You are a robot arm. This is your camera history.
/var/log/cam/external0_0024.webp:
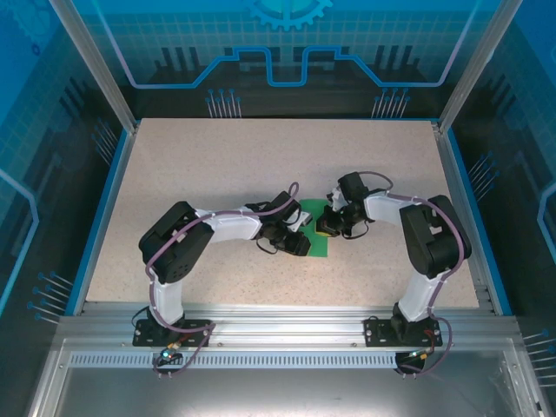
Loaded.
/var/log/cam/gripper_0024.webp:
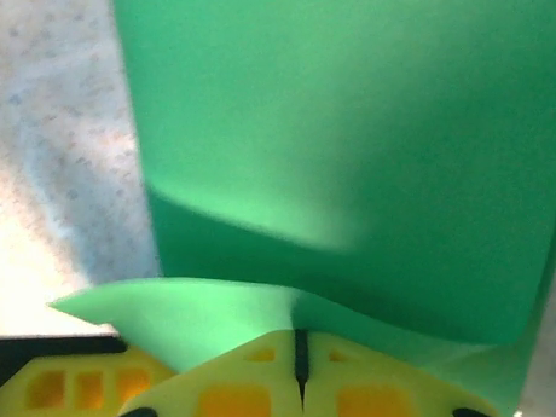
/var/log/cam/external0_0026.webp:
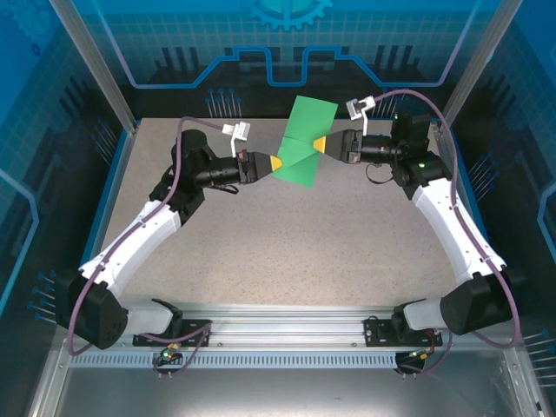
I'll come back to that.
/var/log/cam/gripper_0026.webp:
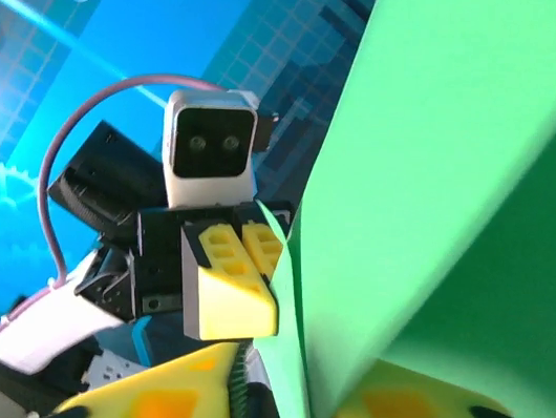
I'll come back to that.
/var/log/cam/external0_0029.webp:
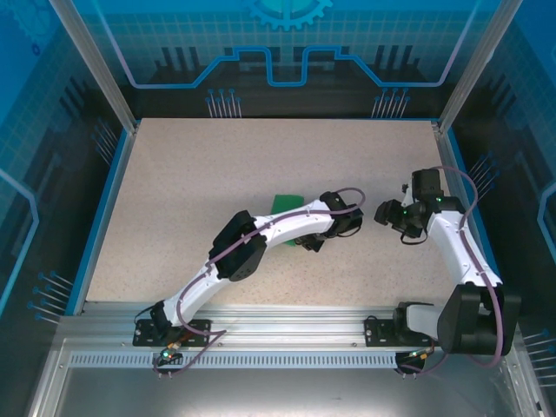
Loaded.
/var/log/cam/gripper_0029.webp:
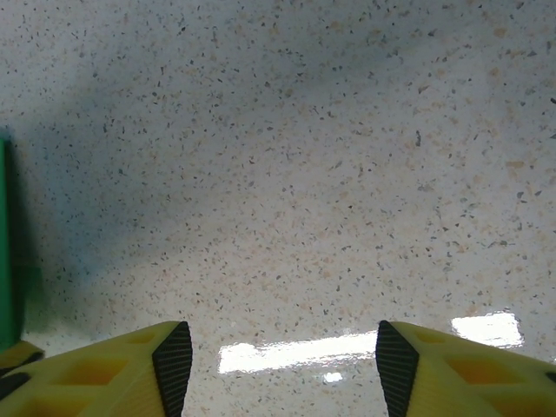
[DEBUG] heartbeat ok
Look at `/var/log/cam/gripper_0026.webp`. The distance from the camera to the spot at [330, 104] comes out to 78.5 cm.
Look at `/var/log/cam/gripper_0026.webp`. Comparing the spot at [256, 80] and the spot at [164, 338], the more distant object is the spot at [164, 338].
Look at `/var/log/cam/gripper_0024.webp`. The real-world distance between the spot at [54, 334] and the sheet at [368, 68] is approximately 23.7 cm.
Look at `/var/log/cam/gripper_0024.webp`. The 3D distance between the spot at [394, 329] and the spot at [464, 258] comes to 2.2 cm.
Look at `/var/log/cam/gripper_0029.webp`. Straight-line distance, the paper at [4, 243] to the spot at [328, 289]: 25.7 cm.
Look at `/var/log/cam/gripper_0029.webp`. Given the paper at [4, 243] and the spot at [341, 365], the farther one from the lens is the paper at [4, 243].
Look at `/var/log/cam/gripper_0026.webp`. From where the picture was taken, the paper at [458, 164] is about 5.7 cm away.
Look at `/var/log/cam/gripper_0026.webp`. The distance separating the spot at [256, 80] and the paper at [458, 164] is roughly 72.5 cm.
